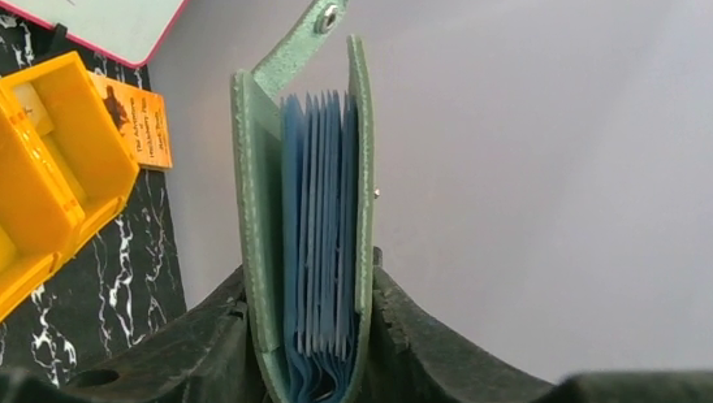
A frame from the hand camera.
- deeper of the spot at pixel (263, 24) and the spot at pixel (253, 356): the spot at pixel (263, 24)
- the card holder located at (298, 177) distance to camera: 11.4 cm
- further back: the spot at pixel (338, 133) or the spot at pixel (39, 156): the spot at pixel (39, 156)
- closer one (the spot at pixel (284, 393), the spot at pixel (103, 151)): the spot at pixel (284, 393)
- estimated depth of the spot at pixel (70, 89): 56.8 cm
